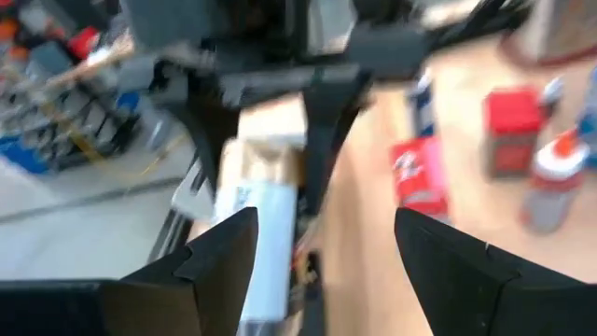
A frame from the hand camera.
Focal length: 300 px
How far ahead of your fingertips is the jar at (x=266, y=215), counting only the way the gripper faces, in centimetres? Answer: 4.5 cm
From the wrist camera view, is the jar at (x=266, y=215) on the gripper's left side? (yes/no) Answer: yes
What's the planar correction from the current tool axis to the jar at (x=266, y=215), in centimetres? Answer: left by 2.9 cm; down by 2.1 cm
